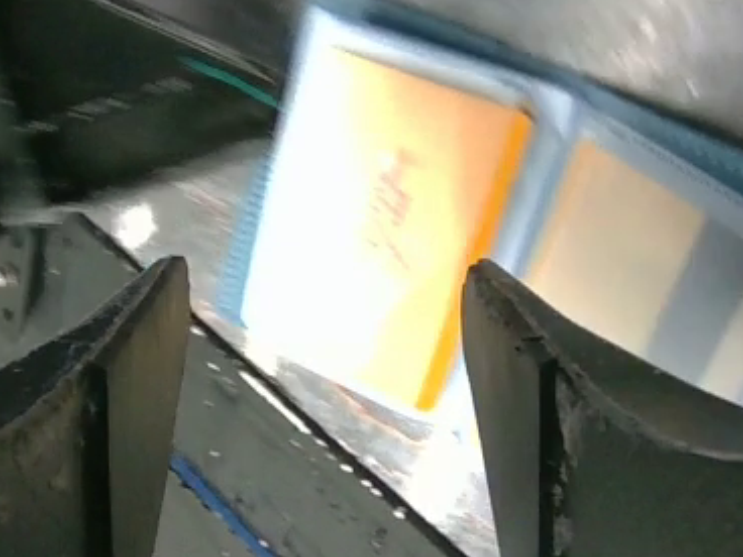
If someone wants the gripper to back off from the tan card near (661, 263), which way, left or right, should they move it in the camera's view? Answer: left
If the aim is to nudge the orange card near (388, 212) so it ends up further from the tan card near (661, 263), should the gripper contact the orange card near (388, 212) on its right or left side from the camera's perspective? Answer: right
